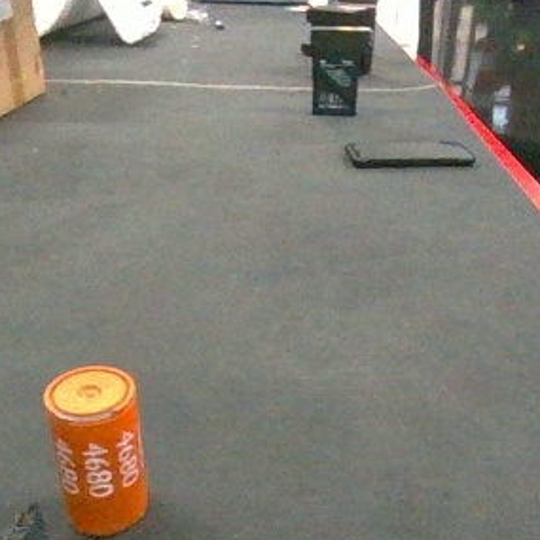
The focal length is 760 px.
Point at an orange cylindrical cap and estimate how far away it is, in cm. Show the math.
Location: (90, 400)
Edge pixels: (86, 366), (107, 535)
Size in the image = sqrt((107 - 86)^2 + (535 - 366)^2) = 170 px
Real size: about 9.0 cm
Depth = focal length * real size / size in the image = 760 * 9.0 / 170 = 40.2 cm
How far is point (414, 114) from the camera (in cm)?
126.9
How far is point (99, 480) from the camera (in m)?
0.382
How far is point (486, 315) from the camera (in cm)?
64.4
